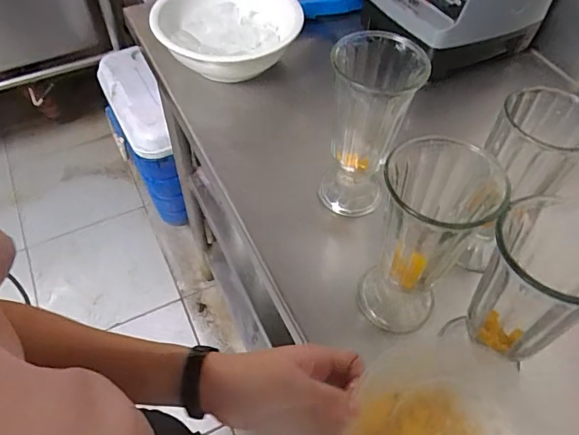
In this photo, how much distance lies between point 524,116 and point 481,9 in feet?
0.942

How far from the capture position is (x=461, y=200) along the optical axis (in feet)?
1.244

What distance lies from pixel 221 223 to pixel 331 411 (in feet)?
2.354

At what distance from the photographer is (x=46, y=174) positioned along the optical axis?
5.993 feet

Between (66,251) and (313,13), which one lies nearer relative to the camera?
(313,13)

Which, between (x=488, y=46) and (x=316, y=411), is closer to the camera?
(x=316, y=411)

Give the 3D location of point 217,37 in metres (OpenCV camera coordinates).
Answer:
(-0.109, -0.274, 0.717)

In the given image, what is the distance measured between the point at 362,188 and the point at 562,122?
7.93 inches

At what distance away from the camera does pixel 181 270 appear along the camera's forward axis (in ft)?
4.921

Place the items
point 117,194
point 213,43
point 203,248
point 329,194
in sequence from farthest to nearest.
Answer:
point 117,194
point 203,248
point 213,43
point 329,194

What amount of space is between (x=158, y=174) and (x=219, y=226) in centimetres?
32.9

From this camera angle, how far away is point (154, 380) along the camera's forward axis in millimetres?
333

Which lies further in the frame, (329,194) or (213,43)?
(213,43)

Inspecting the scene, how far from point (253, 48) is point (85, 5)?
1.035 metres

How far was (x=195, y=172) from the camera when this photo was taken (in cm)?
110.4

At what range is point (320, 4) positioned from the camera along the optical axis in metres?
0.803

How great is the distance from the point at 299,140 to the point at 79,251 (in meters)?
1.199

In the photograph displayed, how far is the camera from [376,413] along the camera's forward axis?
0.375 metres

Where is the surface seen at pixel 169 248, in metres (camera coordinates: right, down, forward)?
(-0.389, 0.101, 1.520)

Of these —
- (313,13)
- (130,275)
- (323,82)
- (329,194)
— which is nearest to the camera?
(329,194)

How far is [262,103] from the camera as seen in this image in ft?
2.171

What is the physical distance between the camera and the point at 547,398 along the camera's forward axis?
0.649 m

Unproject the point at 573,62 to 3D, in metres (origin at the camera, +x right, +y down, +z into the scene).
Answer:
(0.488, -0.267, 0.808)
